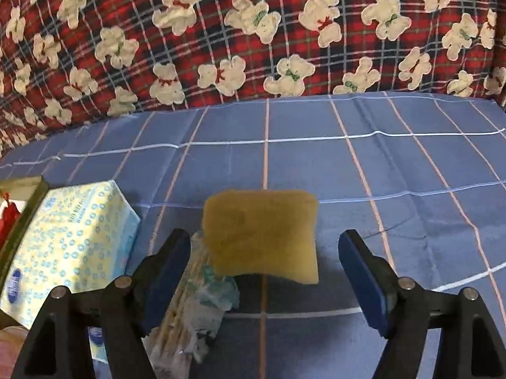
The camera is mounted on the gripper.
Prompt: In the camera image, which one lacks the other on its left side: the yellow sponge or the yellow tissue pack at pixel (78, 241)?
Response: the yellow tissue pack

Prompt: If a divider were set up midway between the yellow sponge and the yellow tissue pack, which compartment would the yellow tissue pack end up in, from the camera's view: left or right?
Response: left

